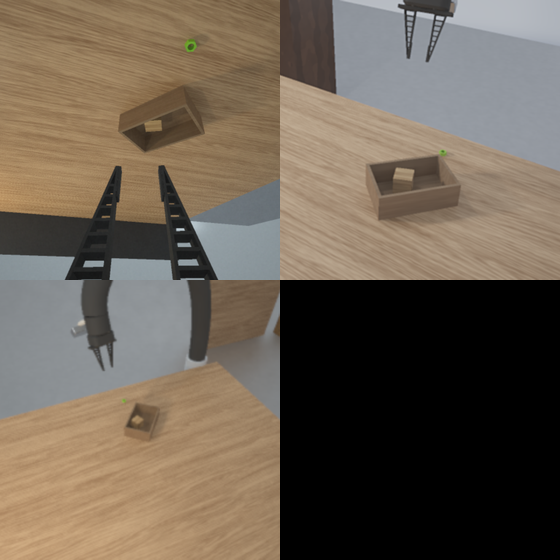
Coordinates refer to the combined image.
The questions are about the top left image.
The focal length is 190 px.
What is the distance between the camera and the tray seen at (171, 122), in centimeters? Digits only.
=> 36.1
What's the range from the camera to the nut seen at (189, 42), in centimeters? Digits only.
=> 23.1
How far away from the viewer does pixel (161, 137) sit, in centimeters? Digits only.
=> 37.5
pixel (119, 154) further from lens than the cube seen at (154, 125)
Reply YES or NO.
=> YES
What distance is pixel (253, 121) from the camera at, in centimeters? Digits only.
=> 35.8
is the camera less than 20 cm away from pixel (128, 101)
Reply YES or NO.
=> NO
